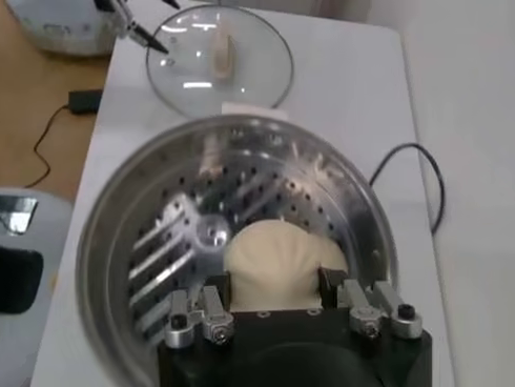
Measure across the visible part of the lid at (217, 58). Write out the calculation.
Actual size ≈ 27.2 cm
Opposite edges: (147, 68), (288, 49)
Size in pixels = sqrt((288 - 147)^2 + (68 - 49)^2) = 142 px
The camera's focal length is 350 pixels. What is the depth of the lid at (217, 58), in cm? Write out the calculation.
Depth = focal length * actual size / size in pixels = 350 * 27.2 / 142 = 67.0 cm
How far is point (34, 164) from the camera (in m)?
1.345
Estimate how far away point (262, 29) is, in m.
0.690
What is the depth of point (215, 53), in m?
0.625
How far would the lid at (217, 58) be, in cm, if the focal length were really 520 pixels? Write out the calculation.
Depth = focal length * actual size / size in pixels = 520 * 27.2 / 142 = 99.6 cm
